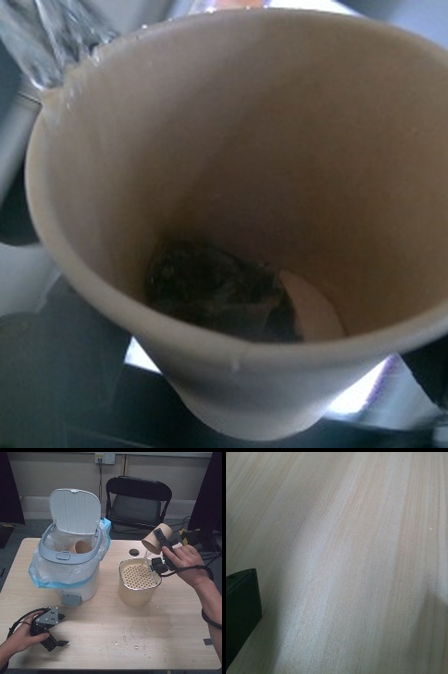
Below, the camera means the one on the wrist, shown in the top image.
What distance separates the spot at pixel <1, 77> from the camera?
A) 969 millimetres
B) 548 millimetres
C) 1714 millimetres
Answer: A
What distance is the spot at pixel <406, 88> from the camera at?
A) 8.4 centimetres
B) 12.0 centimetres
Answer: A
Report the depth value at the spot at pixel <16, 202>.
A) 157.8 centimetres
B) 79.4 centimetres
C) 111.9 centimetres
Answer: B
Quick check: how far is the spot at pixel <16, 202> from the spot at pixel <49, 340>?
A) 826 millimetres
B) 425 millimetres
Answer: A
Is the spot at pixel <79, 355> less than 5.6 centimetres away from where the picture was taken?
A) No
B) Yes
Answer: A
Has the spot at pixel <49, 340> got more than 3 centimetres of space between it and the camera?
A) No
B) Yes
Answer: B
